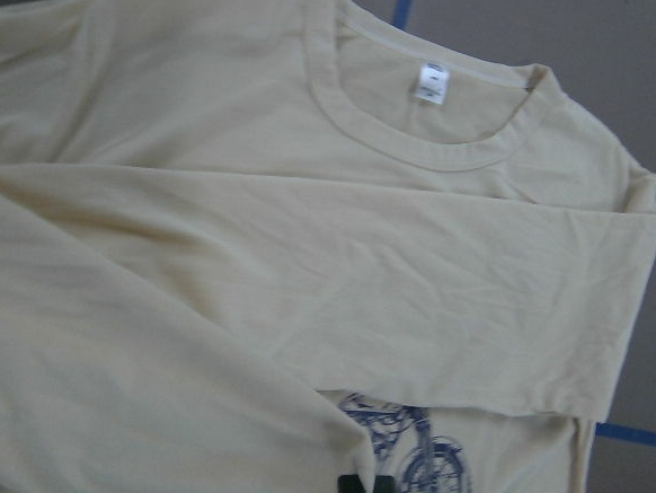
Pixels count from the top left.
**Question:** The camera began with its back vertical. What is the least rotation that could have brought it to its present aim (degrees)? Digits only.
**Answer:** 69

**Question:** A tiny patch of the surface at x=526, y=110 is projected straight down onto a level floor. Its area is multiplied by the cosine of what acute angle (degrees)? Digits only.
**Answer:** 0

